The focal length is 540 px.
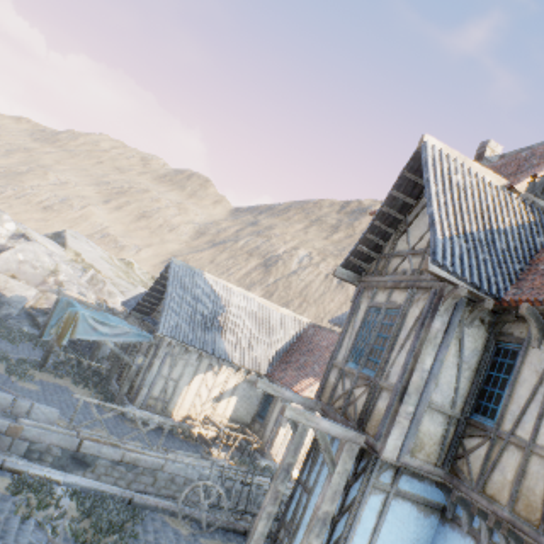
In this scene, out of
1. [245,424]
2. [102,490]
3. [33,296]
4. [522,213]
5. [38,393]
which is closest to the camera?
[522,213]

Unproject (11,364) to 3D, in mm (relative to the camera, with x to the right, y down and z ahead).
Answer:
(-10046, 3630, 22712)

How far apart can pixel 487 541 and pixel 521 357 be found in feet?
9.15

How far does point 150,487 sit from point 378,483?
37.3 feet

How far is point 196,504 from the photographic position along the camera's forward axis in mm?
13782

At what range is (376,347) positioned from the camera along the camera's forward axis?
1041 cm

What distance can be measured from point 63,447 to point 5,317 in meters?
17.1

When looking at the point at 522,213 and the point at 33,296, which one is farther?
the point at 33,296

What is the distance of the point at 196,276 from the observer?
2479 centimetres

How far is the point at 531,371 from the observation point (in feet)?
25.3

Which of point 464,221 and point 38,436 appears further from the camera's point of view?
point 38,436

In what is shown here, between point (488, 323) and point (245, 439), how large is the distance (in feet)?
56.2

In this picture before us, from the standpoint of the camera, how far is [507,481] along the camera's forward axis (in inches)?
287

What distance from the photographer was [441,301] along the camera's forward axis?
8759 mm

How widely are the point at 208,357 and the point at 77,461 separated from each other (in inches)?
283

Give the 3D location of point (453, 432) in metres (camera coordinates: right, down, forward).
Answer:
(3.01, 2.65, 8.72)

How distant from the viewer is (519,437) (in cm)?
741

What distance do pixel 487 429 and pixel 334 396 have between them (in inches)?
151

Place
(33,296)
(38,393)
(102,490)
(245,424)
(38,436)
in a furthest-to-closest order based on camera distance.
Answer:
(33,296), (245,424), (38,393), (38,436), (102,490)

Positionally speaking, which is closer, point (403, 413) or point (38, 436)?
point (403, 413)

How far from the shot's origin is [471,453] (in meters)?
8.25

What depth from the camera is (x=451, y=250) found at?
8649mm

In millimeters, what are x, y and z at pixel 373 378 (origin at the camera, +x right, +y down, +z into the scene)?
(1912, 1964, 9915)
